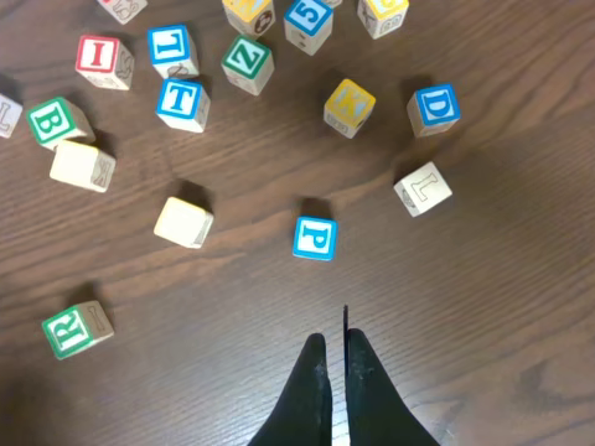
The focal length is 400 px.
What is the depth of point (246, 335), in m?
0.32
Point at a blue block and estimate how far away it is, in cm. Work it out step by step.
Pixel: (312, 247)
Edge pixels: (295, 235), (335, 241)
Span in the image = sqrt((335 - 295)^2 + (241 - 235)^2) = 40 px
Real span ≈ 3.1 cm
Distance = focal length * real span / span in the image = 400 * 3.1 / 40 = 31.0 cm
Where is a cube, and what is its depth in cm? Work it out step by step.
Pixel: (423, 191)
Edge pixels: (411, 172), (433, 206)
Span in the image = sqrt((433 - 411)^2 + (206 - 172)^2) = 40 px
Real span ≈ 3.1 cm
Distance = focal length * real span / span in the image = 400 * 3.1 / 40 = 31.0 cm
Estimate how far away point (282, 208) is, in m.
0.34
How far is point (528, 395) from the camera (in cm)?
32.9
